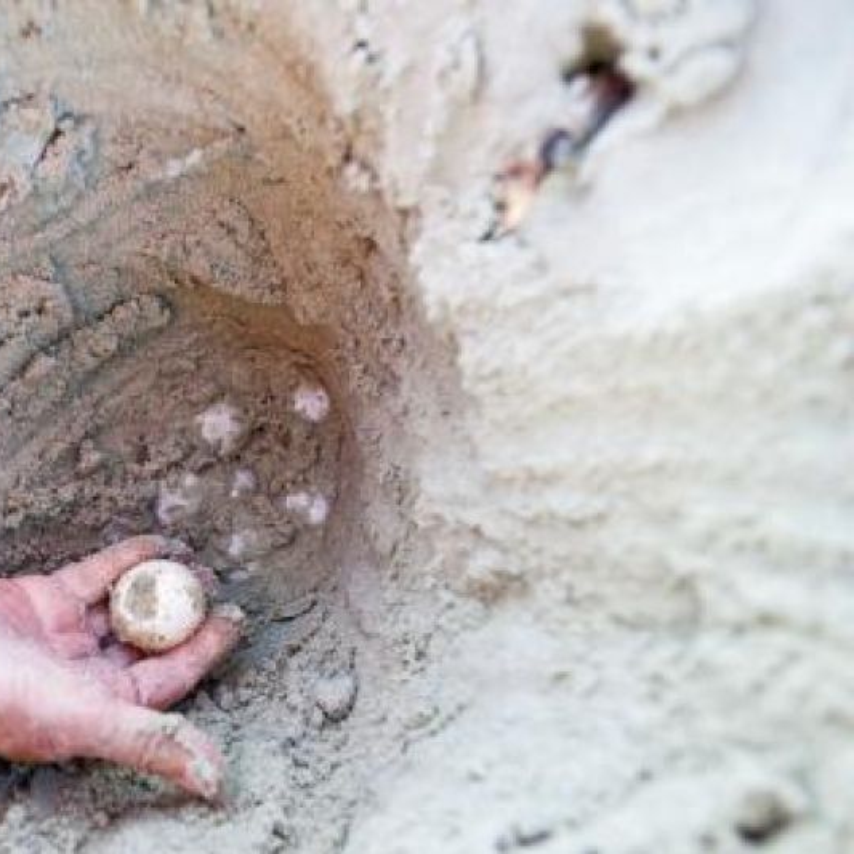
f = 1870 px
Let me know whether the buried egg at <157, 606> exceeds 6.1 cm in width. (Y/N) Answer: N
